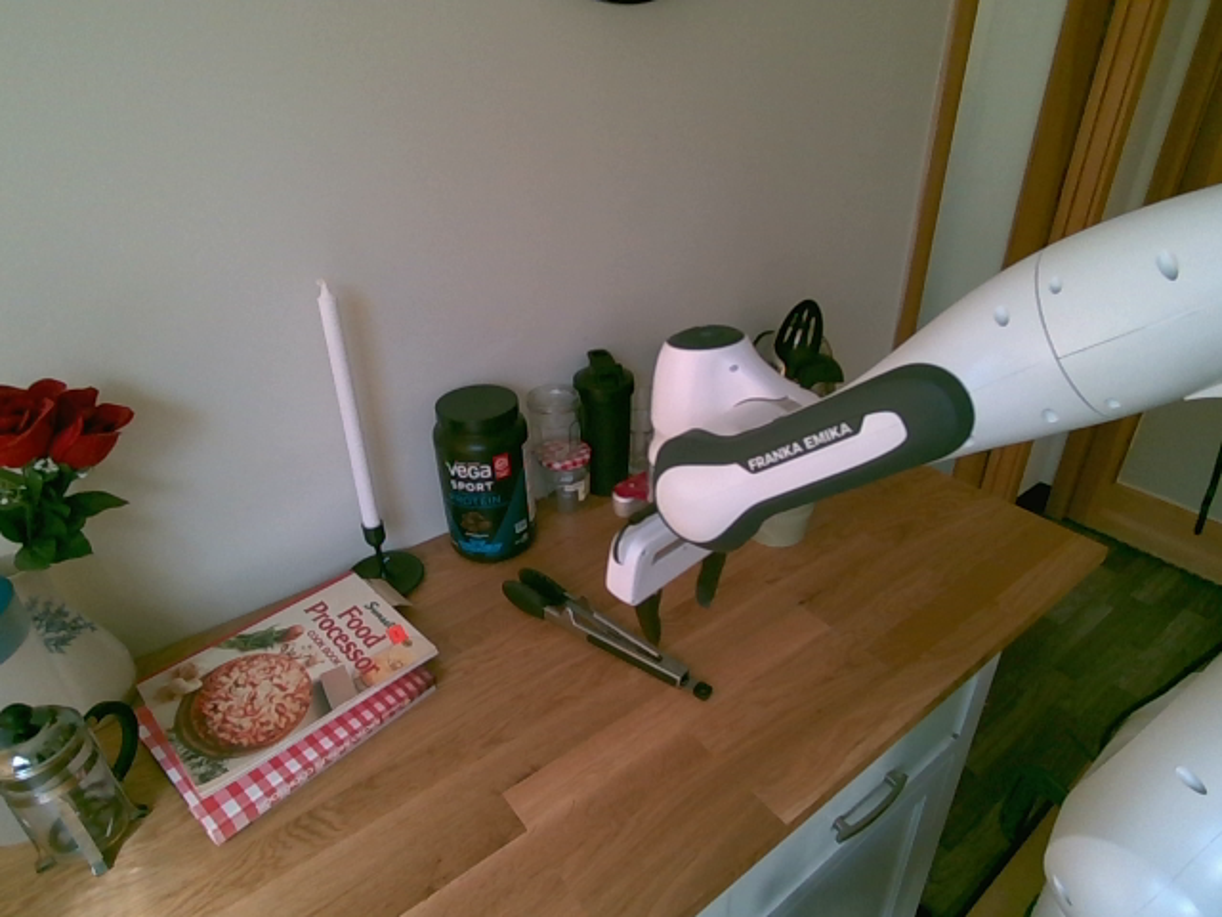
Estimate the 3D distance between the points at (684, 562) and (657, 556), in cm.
4.7
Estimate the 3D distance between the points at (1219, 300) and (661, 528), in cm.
46.1
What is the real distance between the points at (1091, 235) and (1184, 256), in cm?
5.6
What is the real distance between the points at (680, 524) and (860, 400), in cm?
17.9
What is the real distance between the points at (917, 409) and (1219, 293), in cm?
15.3
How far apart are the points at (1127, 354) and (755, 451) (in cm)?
22.6
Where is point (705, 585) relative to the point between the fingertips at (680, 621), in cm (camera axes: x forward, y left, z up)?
0.7, -2.9, 4.0
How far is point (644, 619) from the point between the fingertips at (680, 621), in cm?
6.3
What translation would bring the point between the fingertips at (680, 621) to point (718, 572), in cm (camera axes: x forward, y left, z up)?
-0.9, -4.2, 5.8
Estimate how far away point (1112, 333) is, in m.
0.405
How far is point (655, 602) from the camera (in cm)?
79.0
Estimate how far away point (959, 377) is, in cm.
46.0
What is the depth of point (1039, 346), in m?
0.435
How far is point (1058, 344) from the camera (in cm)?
42.5
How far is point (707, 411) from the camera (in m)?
0.671
